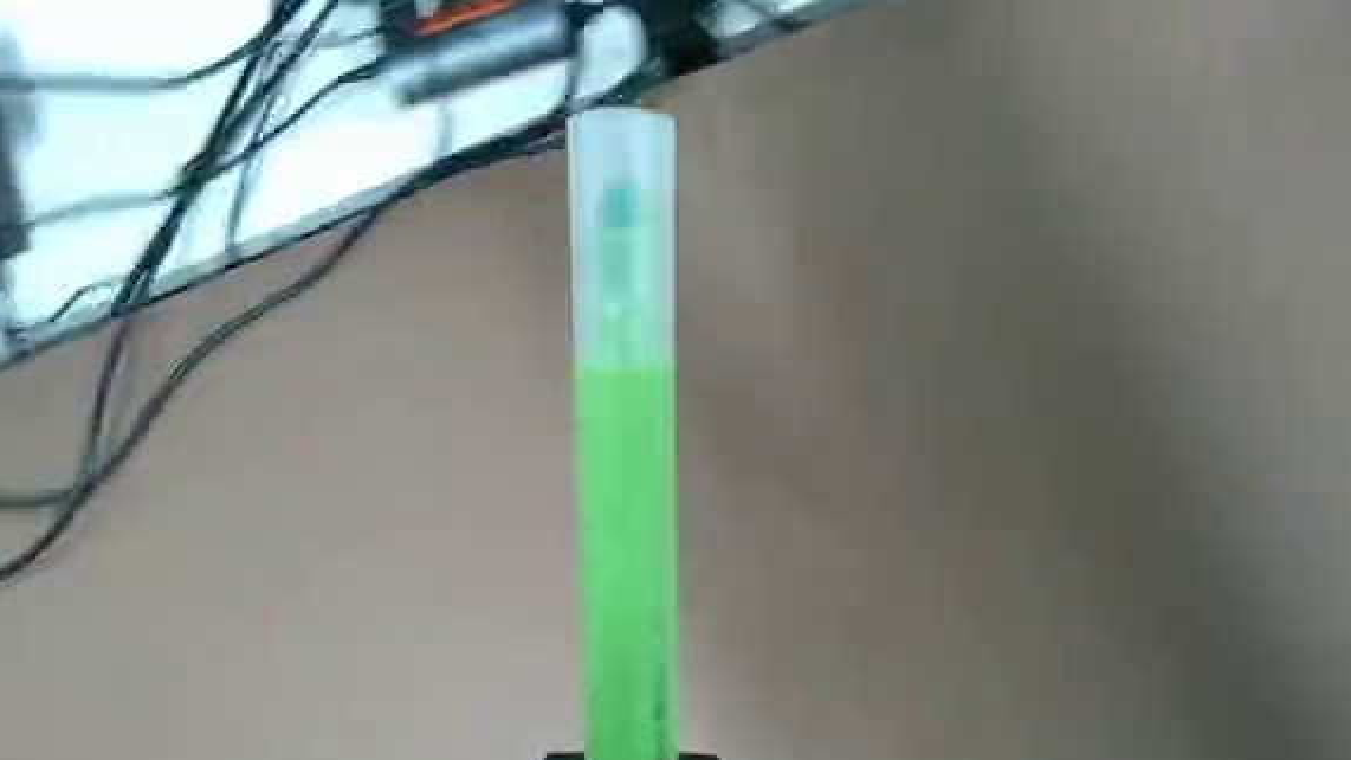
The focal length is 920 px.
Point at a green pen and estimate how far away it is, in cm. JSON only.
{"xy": [625, 496], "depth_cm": 13.3}
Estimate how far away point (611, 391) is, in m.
0.131
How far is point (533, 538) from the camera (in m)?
0.467
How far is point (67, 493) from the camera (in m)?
0.479
